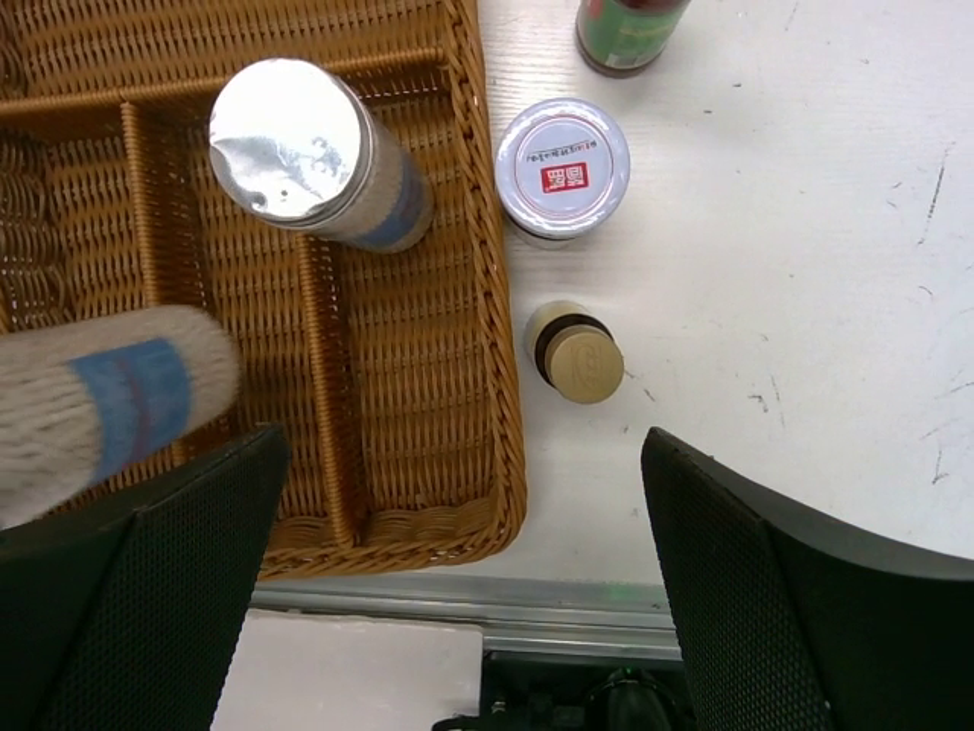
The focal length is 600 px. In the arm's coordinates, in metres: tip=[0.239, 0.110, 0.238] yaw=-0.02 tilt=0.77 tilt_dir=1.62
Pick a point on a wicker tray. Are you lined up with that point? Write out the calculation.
Wicker tray: at (381, 357)
Spot straight below the gripper: (499, 367)
Error right in the image: about -0.077 m
Error up in the image: about -0.001 m
Image right, in the arm's axes = (cos(yaw), sin(yaw)) = (cos(-0.02), sin(-0.02)) = (1.000, -0.020)
Image up, in the arm's axes = (-sin(yaw), cos(yaw)) = (0.020, 1.000)
Move = error right * image right + error up * image up = -0.077 * (1.000, -0.020) + (-0.001) * (0.020, 1.000) = (-0.077, 0.001) m
Target = tip + move = (0.239, 0.110) + (-0.077, 0.001) = (0.162, 0.111) m
Length of the move = sqrt((-0.077)^2 + 0.001^2) = 0.077 m
Lined up (within 0.02 m)? 0.077 >= 0.02, so no
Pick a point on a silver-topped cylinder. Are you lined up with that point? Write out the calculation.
Silver-topped cylinder: at (302, 156)
Spot straight below the gripper: (499, 367)
Error right in the image: about -0.066 m
Error up in the image: about 0.086 m
Image right, in the arm's axes = (cos(yaw), sin(yaw)) = (cos(-0.02), sin(-0.02)) = (1.000, -0.020)
Image up, in the arm's axes = (-sin(yaw), cos(yaw)) = (0.020, 1.000)
Move = error right * image right + error up * image up = -0.066 * (1.000, -0.020) + 0.086 * (0.020, 1.000) = (-0.064, 0.087) m
Target = tip + move = (0.239, 0.110) + (-0.064, 0.087) = (0.175, 0.197) m
Length of the move = sqrt((-0.064)^2 + 0.087^2) = 0.108 m
Lined up (within 0.02 m)? 0.108 >= 0.02, so no
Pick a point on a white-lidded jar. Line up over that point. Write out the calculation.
White-lidded jar: at (563, 153)
Spot straight below the gripper: (499, 367)
Error right in the image: about 0.030 m
Error up in the image: about 0.101 m
Image right, in the arm's axes = (cos(yaw), sin(yaw)) = (cos(-0.02), sin(-0.02)) = (1.000, -0.020)
Image up, in the arm's axes = (-sin(yaw), cos(yaw)) = (0.020, 1.000)
Move = error right * image right + error up * image up = 0.030 * (1.000, -0.020) + 0.101 * (0.020, 1.000) = (0.032, 0.100) m
Target = tip + move = (0.239, 0.110) + (0.032, 0.100) = (0.271, 0.210) m
Length of the move = sqrt(0.032^2 + 0.100^2) = 0.105 m
Lined up before moving (within 0.02 m)? 0.105 >= 0.02, so no
